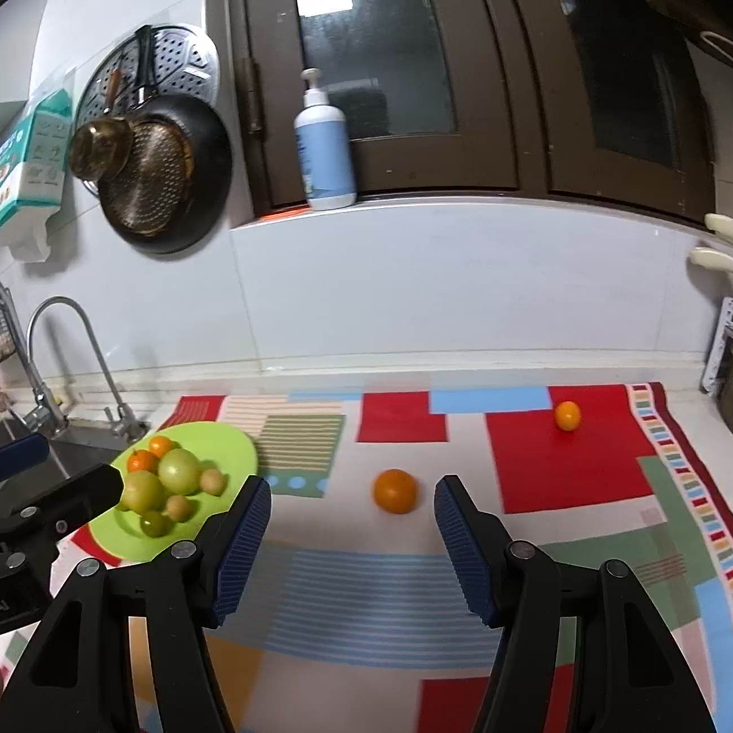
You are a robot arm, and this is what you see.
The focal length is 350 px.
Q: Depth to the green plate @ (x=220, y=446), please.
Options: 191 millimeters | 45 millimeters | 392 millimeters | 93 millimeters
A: 392 millimeters
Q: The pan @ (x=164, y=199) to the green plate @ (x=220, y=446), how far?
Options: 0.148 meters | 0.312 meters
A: 0.312 meters
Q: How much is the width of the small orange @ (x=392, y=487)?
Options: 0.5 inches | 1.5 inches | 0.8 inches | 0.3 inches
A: 1.5 inches
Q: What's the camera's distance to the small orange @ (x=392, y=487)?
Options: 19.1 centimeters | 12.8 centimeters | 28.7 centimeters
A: 28.7 centimeters
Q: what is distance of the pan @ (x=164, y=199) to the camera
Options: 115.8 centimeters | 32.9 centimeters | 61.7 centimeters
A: 32.9 centimeters
